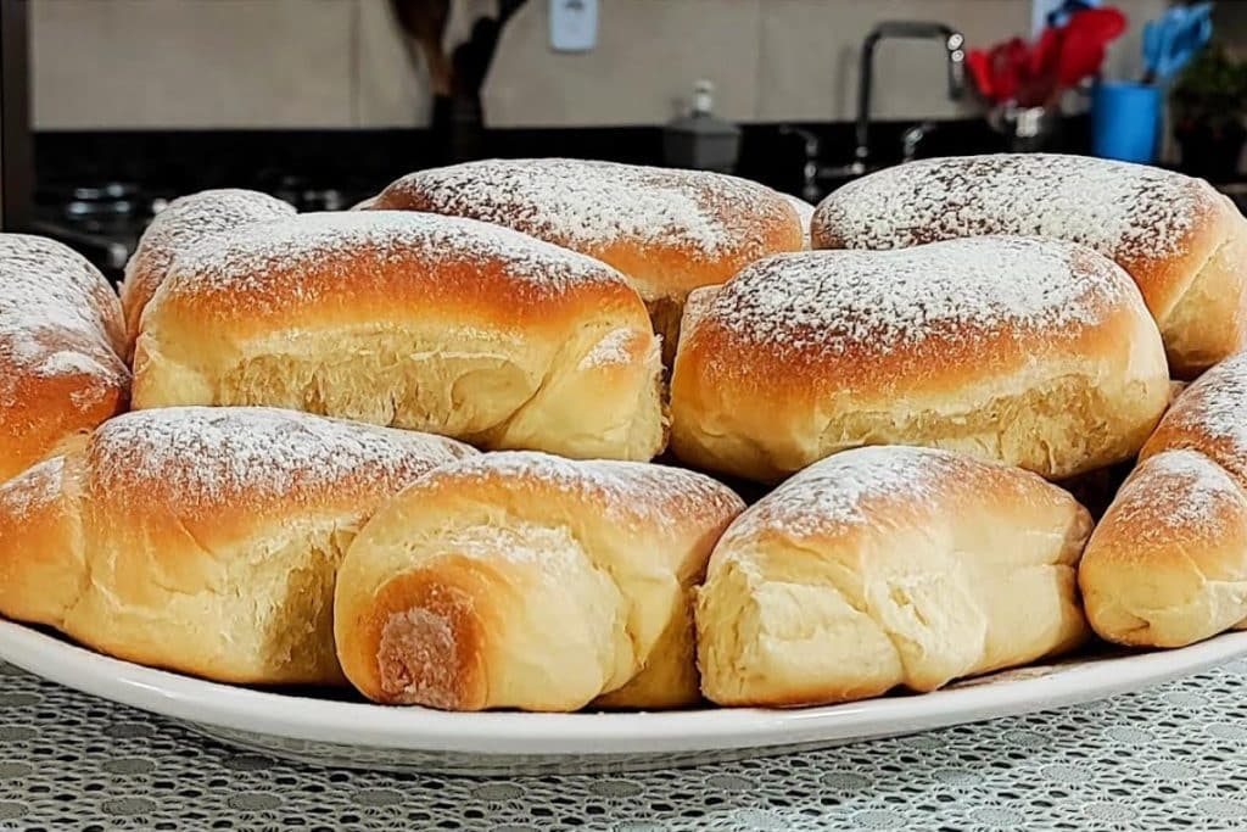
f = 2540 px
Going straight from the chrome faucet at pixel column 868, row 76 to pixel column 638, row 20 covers 37 centimetres.
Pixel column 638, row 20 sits 326 centimetres from the camera.
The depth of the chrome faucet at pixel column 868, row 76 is 344 centimetres.
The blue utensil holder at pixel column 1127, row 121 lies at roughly 364 centimetres from the camera.
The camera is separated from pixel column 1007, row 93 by 353 centimetres.
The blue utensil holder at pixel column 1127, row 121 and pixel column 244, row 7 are 139 centimetres apart.
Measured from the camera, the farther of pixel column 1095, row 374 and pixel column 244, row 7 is pixel column 244, row 7.
